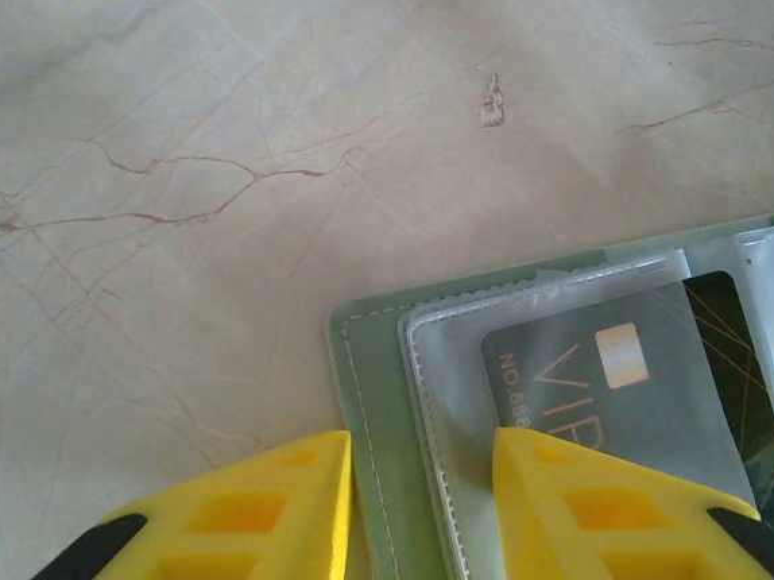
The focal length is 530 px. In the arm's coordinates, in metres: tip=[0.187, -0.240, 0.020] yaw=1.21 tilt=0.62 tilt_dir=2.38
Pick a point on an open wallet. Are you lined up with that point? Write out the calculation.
Open wallet: pixel (364, 391)
Spot straight below the gripper: (418, 453)
Offset right in the picture ≈ -0.008 m
Offset up in the picture ≈ 0.011 m
Picture right, in the arm's axes = (cos(yaw), sin(yaw)) = (cos(1.21), sin(1.21)) = (0.353, 0.936)
Picture up, in the arm's axes = (-sin(yaw), cos(yaw)) = (-0.936, 0.353)
Move = offset right * picture right + offset up * picture up = -0.008 * (0.353, 0.936) + 0.011 * (-0.936, 0.353) = (-0.013, -0.004) m
New position = tip + move = (0.187, -0.240) + (-0.013, -0.004) = (0.174, -0.244) m
Length of the move = sqrt((-0.013)^2 + (-0.004)^2) = 0.014 m
Lined up (within 0.02 m)? 0.014 < 0.02, so yes
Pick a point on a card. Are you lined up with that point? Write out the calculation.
Card: pixel (588, 398)
Spot straight below the gripper: (418, 453)
Offset right in the picture ≈ 0.032 m
Offset up in the picture ≈ 0.009 m
Picture right, in the arm's axes = (cos(yaw), sin(yaw)) = (cos(1.21), sin(1.21)) = (0.353, 0.936)
Picture up, in the arm's axes = (-sin(yaw), cos(yaw)) = (-0.936, 0.353)
Move = offset right * picture right + offset up * picture up = 0.032 * (0.353, 0.936) + 0.009 * (-0.936, 0.353) = (0.003, 0.033) m
New position = tip + move = (0.187, -0.240) + (0.003, 0.033) = (0.190, -0.207) m
Length of the move = sqrt(0.003^2 + 0.033^2) = 0.033 m
Lined up (within 0.02 m)? 0.033 >= 0.02, so no
